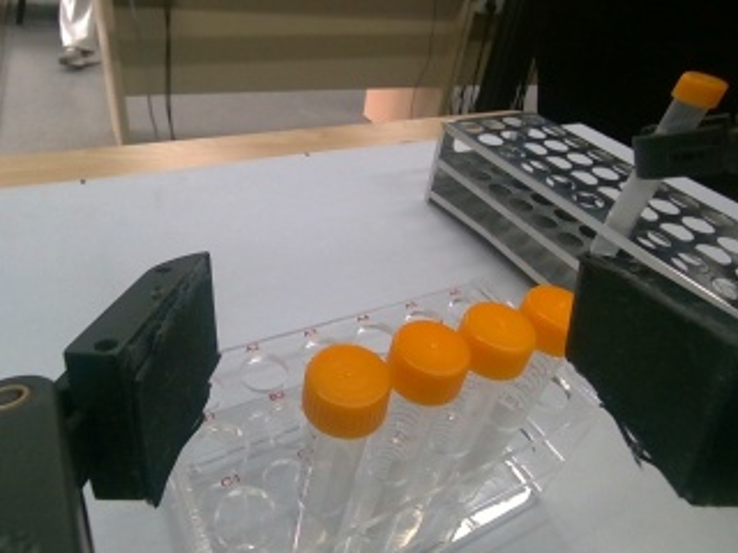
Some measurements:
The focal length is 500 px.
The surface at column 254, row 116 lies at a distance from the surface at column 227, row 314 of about 217.7 cm.
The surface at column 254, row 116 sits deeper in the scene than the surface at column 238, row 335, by 200.1 cm.
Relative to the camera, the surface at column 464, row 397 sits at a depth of 14.8 cm.
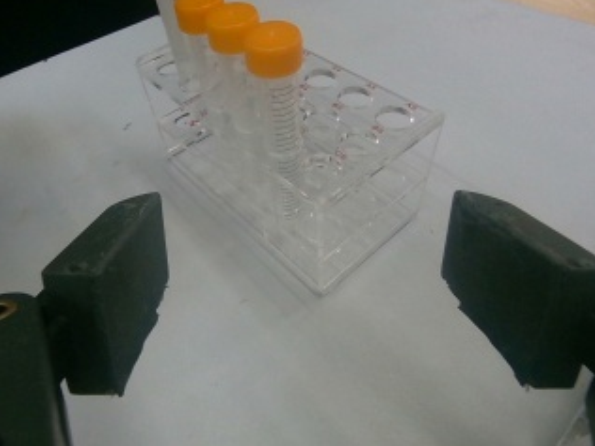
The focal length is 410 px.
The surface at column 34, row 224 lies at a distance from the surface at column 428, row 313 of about 24.1 cm.
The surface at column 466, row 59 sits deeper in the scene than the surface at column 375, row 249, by 11.7 cm.
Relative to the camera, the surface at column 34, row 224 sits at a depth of 25.2 cm.
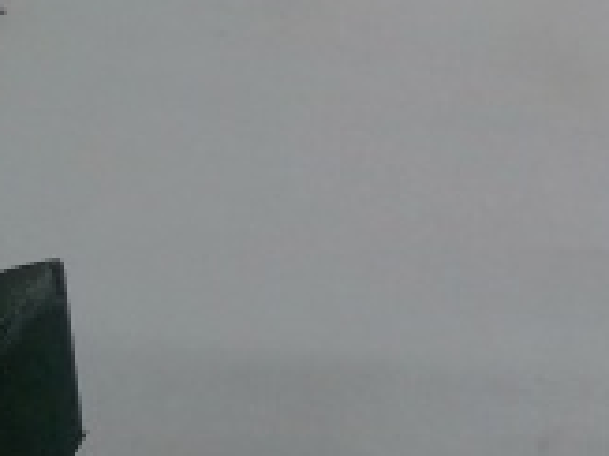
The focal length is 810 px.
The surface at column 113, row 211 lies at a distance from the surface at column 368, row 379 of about 8.3 cm.
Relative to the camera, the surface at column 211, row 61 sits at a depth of 27.5 cm.
